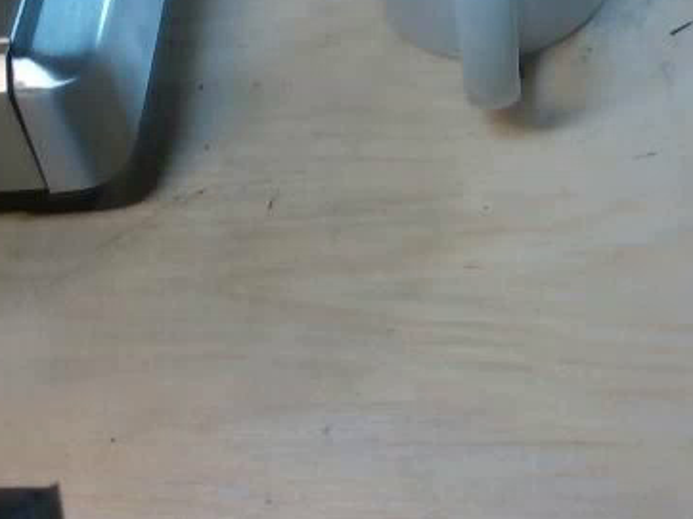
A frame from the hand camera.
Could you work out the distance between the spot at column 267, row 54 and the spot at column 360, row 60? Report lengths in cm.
Close to 3.3 centimetres.

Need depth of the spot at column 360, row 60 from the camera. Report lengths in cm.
Around 38.9 centimetres.

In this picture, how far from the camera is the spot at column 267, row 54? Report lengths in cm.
I'd say 39.9 centimetres.

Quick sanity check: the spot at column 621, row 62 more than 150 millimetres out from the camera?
Yes.

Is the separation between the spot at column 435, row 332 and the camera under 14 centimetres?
No.

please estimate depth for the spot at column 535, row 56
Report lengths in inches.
I'd estimate 14.7 inches.

